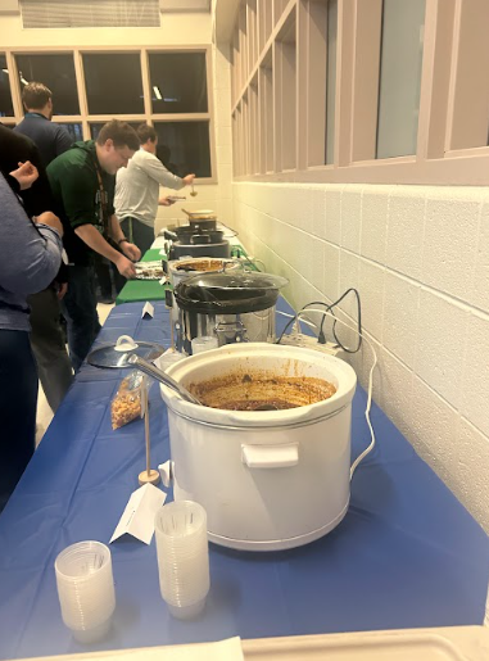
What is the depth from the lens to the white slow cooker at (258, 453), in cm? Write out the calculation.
Edges: (258, 342), (258, 551)
Actual span parallel to the image plane: about 26.7 cm
Span in the image = 551 - 342 = 209 px
Focal length: about 490 px
Depth = focal length * actual span / span in the image = 490 * 26.7 / 209 = 62.6 cm
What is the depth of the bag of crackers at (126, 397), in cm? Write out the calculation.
Edges: (127, 375), (127, 424)
Actual span parallel to the image plane: about 11.0 cm
Span in the image = 424 - 375 = 49 px
Depth = focal length * actual span / span in the image = 490 * 11.0 / 49 = 110.0 cm
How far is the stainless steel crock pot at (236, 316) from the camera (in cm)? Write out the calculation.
Edges: (175, 286), (285, 285)
Actual span parallel to the image plane: about 24.7 cm
Span in the image = sqrt((285 - 175)^2 + (286 - 285)^2) = 110 px
Depth = focal length * actual span / span in the image = 490 * 24.7 / 110 = 110.0 cm
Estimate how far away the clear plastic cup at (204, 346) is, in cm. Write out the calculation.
Edges: (191, 347), (217, 339)
Actual span parallel to the image plane: about 6.0 cm
Span in the image = sqrt((217 - 191)^2 + (347 - 339)^2) = 27 px
Depth = focal length * actual span / span in the image = 490 * 6.0 / 27 = 108.9 cm
